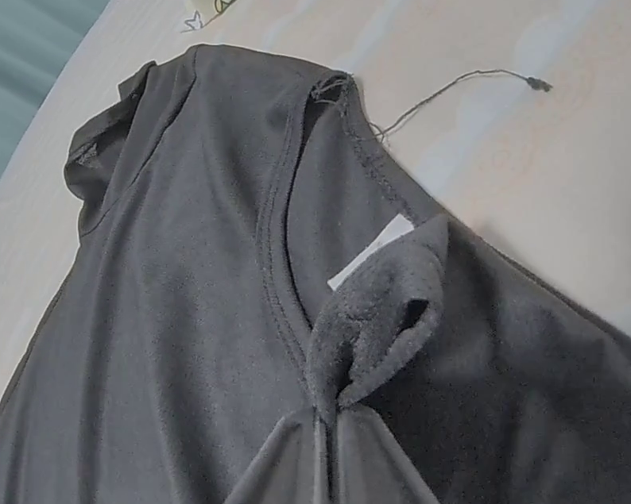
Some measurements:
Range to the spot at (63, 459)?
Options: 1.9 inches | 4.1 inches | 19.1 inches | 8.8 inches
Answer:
8.8 inches
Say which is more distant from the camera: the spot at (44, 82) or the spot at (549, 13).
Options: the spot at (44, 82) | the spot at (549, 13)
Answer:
the spot at (44, 82)
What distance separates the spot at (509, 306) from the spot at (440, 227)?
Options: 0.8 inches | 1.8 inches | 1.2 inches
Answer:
1.2 inches
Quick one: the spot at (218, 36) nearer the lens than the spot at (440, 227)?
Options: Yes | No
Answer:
No
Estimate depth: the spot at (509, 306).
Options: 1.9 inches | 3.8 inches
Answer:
3.8 inches
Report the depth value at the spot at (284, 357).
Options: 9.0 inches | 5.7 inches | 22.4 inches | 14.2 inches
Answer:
5.7 inches
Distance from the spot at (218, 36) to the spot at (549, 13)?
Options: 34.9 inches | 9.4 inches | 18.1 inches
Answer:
9.4 inches
